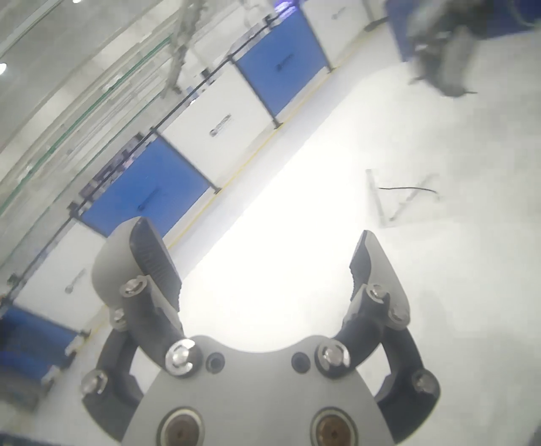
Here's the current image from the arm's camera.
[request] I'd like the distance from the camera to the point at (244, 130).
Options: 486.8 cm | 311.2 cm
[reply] 311.2 cm
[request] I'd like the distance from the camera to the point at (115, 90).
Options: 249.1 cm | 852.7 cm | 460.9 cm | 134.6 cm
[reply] 460.9 cm
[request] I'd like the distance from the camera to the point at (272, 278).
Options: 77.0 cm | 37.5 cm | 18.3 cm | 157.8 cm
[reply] 37.5 cm
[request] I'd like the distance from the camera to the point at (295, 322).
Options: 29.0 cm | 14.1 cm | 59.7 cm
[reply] 29.0 cm
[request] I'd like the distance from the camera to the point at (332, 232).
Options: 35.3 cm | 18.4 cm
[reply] 35.3 cm
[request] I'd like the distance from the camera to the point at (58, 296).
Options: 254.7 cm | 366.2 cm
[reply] 254.7 cm
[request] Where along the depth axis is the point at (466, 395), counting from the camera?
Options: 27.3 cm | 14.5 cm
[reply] 14.5 cm
